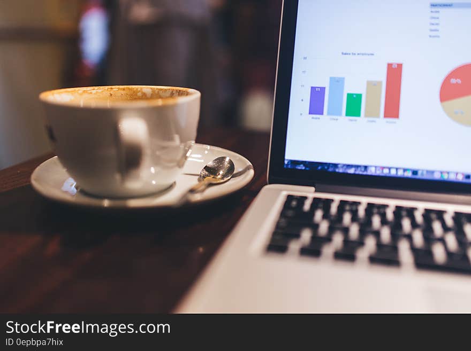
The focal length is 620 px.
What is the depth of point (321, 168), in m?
0.451
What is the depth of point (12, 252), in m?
0.383
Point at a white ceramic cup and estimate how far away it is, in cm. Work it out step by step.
Position in the image: (122, 135)
Edges: (47, 132), (195, 137)
Span in pixels = √((195 − 47)² + (137 − 132)²) = 148 px
True span ≈ 9.5 cm
Distance from the camera = focal length × true span ÷ span in pixels = 620 × 9.5 ÷ 148 = 39.8 cm
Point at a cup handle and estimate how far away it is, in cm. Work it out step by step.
Position in the image: (131, 148)
Edges: (129, 184), (133, 117)
Span in pixels = √((133 − 129)² + (184 − 117)²) = 67 px
True span ≈ 4.2 cm
Distance from the camera = focal length × true span ÷ span in pixels = 620 × 4.2 ÷ 67 = 38.9 cm
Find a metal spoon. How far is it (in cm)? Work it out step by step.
Position in the image: (210, 177)
Edges: (173, 205), (232, 160)
Span in pixels = √((232 − 173)² + (205 − 160)²) = 74 px
True span ≈ 5.6 cm
Distance from the camera = focal length × true span ÷ span in pixels = 620 × 5.6 ÷ 74 = 46.9 cm
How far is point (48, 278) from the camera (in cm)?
36.0
